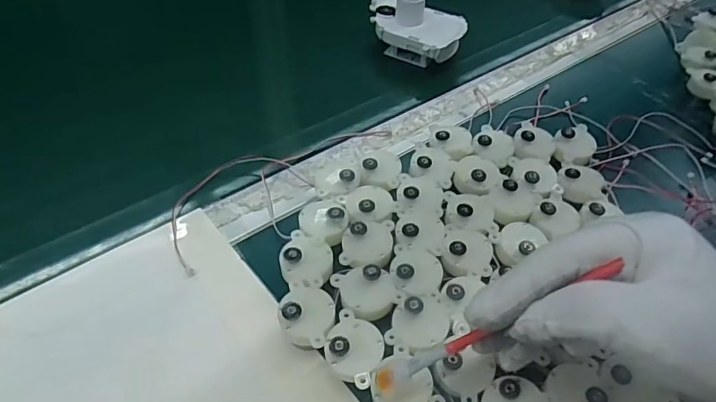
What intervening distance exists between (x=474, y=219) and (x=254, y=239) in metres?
0.149

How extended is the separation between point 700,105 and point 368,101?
744mm

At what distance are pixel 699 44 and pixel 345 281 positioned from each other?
443mm

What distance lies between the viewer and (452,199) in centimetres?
33.7

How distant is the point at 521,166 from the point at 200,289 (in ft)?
0.775

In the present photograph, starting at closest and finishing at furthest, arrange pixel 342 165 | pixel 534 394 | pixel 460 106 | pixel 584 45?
pixel 534 394
pixel 342 165
pixel 460 106
pixel 584 45

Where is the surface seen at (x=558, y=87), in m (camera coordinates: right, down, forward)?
(0.190, -0.107, 0.466)

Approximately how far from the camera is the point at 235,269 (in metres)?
0.323

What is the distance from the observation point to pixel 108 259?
0.327 metres

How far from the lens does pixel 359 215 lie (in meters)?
0.324

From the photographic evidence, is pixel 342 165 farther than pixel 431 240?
Yes

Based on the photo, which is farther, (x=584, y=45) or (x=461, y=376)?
(x=584, y=45)

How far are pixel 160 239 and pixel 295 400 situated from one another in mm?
146

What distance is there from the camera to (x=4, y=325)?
0.963 feet

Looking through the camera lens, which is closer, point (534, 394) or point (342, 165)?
point (534, 394)

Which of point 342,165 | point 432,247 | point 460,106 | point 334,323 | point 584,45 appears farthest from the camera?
point 584,45

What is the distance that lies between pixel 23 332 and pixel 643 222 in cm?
33.0

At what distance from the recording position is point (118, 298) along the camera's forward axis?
0.307 meters

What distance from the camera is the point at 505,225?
0.325 meters

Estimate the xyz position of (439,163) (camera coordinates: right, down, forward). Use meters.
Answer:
(0.060, -0.027, 0.360)

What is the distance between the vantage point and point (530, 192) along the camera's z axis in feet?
1.120

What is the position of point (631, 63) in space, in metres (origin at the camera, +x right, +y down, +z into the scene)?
(0.278, -0.139, 0.498)

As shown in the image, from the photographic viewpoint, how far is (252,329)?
11.61 inches
